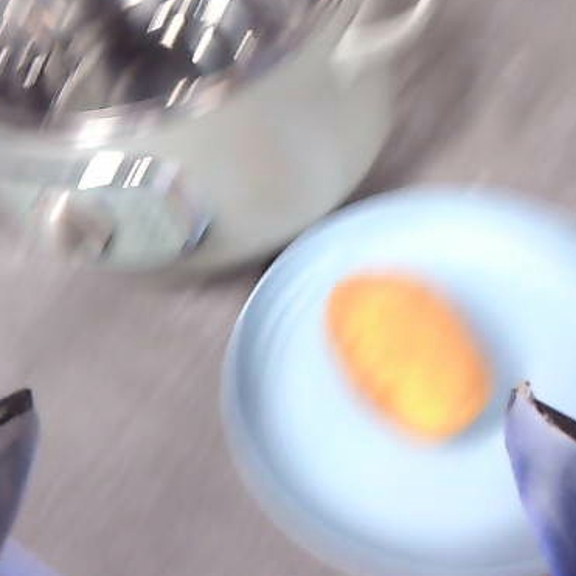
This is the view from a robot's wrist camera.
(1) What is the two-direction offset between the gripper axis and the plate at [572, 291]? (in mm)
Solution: Right 149 mm, down 63 mm
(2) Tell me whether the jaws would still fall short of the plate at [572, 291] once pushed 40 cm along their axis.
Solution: Nope
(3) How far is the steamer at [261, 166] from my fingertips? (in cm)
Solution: About 21.8 cm
